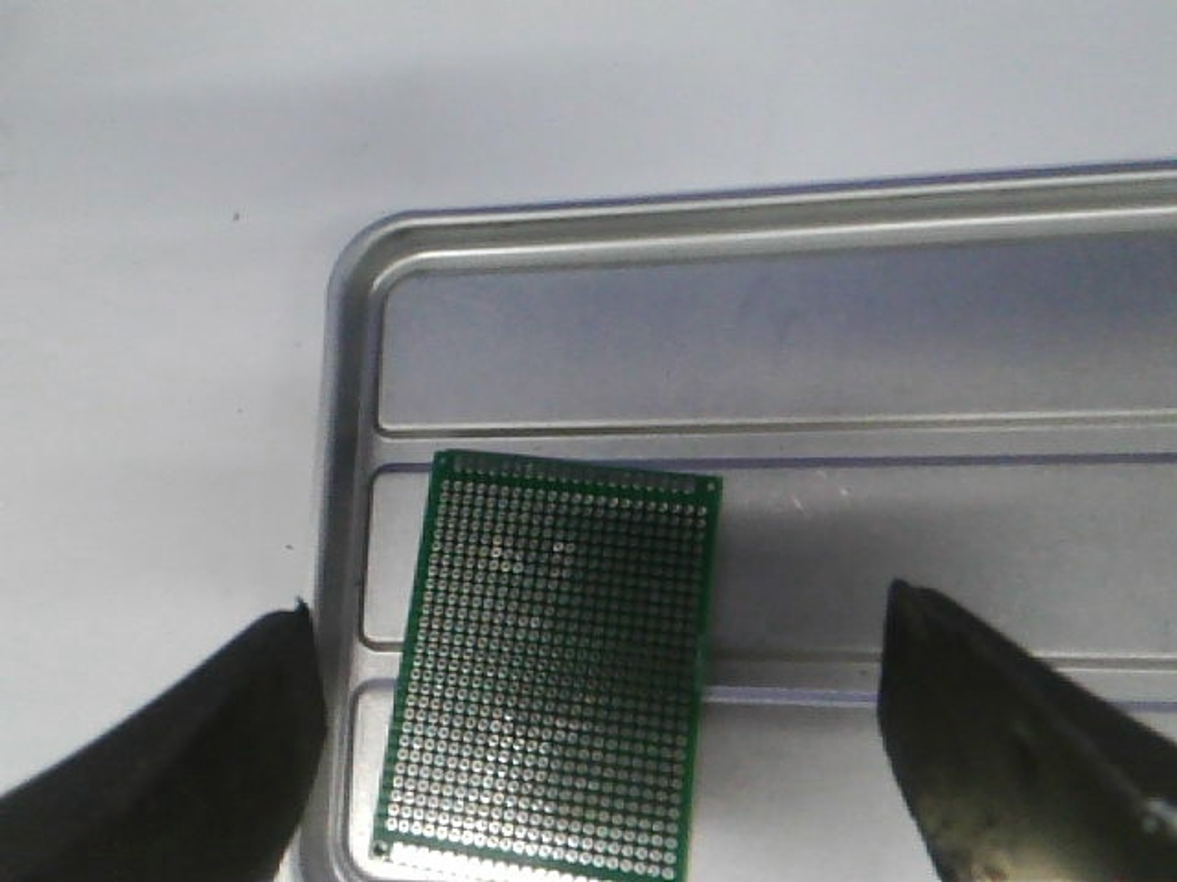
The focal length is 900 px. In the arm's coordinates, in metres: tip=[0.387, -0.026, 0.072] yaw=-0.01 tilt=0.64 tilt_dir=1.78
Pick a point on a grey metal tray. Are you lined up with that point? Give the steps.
Grey metal tray: pixel (922, 375)
Where the gripper would land if it went straight down: (657, 664)
Error right in the picture ≈ 0.054 m
Error up in the picture ≈ 0.055 m
Picture right, in the arm's axes = (cos(yaw), sin(yaw)) = (cos(-0.01), sin(-0.01)) = (1.000, -0.010)
Picture up, in the arm's axes = (-sin(yaw), cos(yaw)) = (0.010, 1.000)
Move = error right · picture right + error up · picture up = 0.054 · (1.000, -0.010) + 0.055 · (0.010, 1.000) = (0.055, 0.054) m
New position = tip + move = (0.387, -0.026) + (0.055, 0.054) = (0.442, 0.028) m
Distance to move = √(0.055² + 0.054²) = 0.077 m
Lined up (within 0.02 m)? 0.077 ≥ 0.02, so no
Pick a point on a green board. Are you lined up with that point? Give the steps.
Green board: pixel (548, 684)
Where the gripper would land if it went straight down: (657, 664)
Error right in the picture ≈ -0.021 m
Error up in the picture ≈ -0.003 m
Picture right, in the arm's axes = (cos(yaw), sin(yaw)) = (cos(-0.01), sin(-0.01)) = (1.000, -0.010)
Picture up, in the arm's axes = (-sin(yaw), cos(yaw)) = (0.010, 1.000)
Move = error right · picture right + error up · picture up = -0.021 · (1.000, -0.010) + (-0.003) · (0.010, 1.000) = (-0.021, -0.003) m
New position = tip + move = (0.387, -0.026) + (-0.021, -0.003) = (0.366, -0.029) m
Distance to move = √((-0.021)² + (-0.003)²) = 0.021 m
Lined up (within 0.02 m)? 0.021 ≥ 0.02, so no
